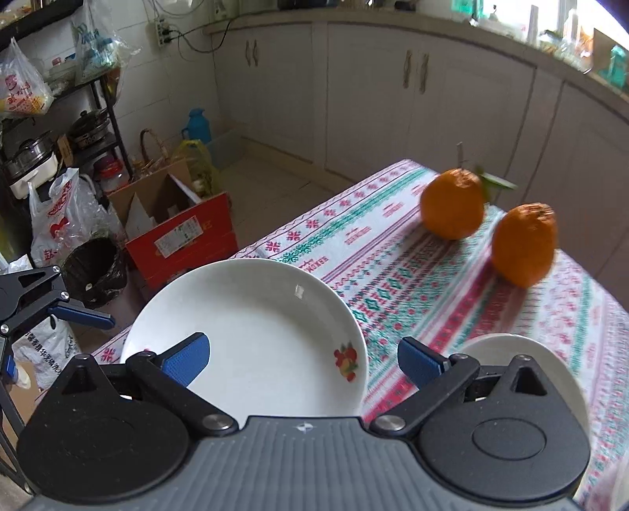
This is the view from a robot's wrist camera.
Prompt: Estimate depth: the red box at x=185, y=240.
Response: I'd estimate 745 millimetres.

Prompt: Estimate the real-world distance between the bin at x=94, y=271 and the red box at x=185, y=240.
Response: My estimate is 404 millimetres.

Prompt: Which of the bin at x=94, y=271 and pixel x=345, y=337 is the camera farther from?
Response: The bin at x=94, y=271 is more distant.

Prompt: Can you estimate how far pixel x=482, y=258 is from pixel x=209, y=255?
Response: Straight line: 739 millimetres.

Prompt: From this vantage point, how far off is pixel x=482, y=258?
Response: Close to 293 millimetres.

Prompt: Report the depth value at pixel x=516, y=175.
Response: Pixel x=516, y=175 sits about 695 millimetres away.

